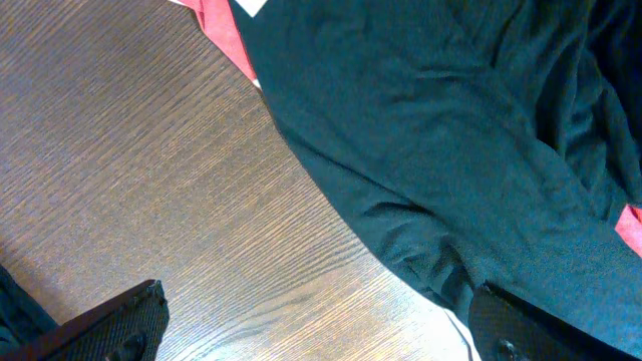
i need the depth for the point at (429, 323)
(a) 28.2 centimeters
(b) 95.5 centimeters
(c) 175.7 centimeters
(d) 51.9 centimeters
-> a
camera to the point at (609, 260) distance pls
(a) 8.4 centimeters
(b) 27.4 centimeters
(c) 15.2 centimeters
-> b
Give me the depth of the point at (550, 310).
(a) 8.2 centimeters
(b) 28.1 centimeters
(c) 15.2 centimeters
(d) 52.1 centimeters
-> b
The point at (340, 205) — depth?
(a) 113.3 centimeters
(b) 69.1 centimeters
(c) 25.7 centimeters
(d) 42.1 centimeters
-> c
